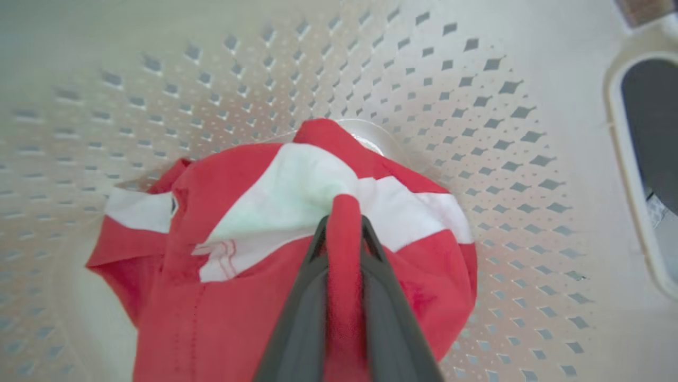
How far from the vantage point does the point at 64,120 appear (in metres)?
0.087

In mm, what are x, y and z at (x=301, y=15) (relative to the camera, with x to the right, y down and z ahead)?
(-14, -71, 96)

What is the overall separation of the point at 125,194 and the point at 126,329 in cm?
9.2

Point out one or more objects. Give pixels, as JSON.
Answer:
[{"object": "perforated basket wall", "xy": [476, 106]}, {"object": "red clothing", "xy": [238, 297]}]

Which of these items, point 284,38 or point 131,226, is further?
point 131,226

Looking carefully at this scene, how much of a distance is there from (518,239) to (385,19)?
5.30 inches

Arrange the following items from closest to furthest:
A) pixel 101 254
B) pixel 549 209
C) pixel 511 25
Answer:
pixel 511 25 < pixel 549 209 < pixel 101 254

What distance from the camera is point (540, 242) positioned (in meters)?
0.135

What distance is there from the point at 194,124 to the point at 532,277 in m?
0.202

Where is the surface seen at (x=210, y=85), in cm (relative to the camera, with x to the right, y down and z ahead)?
(-5.6, -5.1, 11.2)

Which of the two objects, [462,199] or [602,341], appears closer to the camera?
[602,341]

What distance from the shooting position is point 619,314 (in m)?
0.107

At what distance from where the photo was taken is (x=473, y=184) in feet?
0.521

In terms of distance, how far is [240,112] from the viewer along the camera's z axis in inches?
5.55

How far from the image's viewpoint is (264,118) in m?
0.156

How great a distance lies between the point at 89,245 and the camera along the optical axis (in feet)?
0.521

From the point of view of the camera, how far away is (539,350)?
13.3 centimetres
